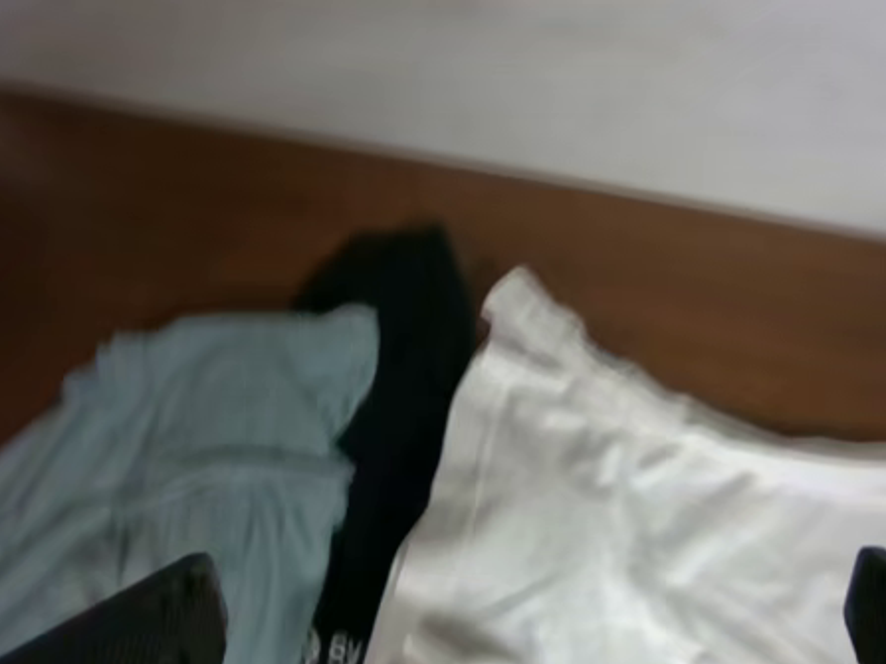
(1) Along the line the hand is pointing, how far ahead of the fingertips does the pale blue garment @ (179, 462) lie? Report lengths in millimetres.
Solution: The approach-axis offset between the TCP and the pale blue garment @ (179, 462) is 194 millimeters.
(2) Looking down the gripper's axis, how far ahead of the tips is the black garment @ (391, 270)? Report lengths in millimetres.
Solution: In the pointing direction, the distance still to close between the jaws and the black garment @ (391, 270) is 295 millimeters.
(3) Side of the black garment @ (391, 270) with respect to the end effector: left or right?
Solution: Relative to the end effector, the black garment @ (391, 270) falls on the left.
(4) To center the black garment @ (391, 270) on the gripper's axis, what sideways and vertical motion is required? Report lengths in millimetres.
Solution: The sideways and vertical offset from the gripper's axis to the black garment @ (391, 270) is 89 millimeters to the left and 49 millimeters down.
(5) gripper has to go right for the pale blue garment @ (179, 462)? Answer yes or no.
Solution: No.
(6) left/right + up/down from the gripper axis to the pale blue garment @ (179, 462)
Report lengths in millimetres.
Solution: The alignment correction needed for the pale blue garment @ (179, 462) in the end effector's frame is 182 millimeters to the left and 117 millimeters down.
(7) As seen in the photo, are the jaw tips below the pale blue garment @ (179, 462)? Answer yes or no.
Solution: Yes.
